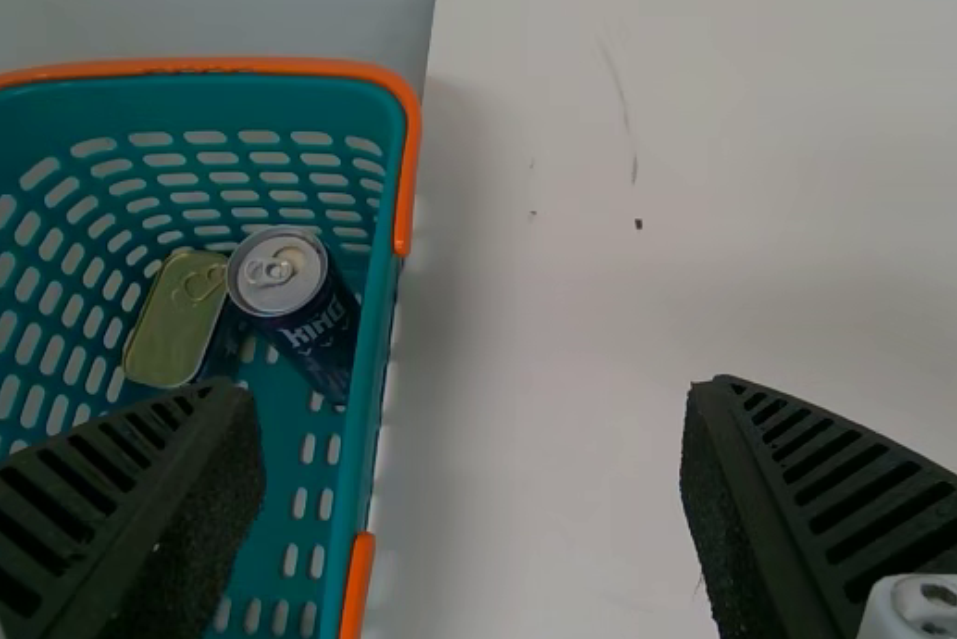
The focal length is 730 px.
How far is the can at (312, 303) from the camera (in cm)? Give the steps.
Actual size ≈ 5.2 cm
Endpoints: (273, 343), (340, 276)
Size in pixels = √((340 - 273)² + (343 - 276)²) = 95 px
Distance = focal length × actual size / size in pixels = 730 × 5.2 / 95 = 40.0 cm
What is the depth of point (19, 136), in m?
0.408
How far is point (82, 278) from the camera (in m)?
0.465
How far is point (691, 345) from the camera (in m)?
0.367
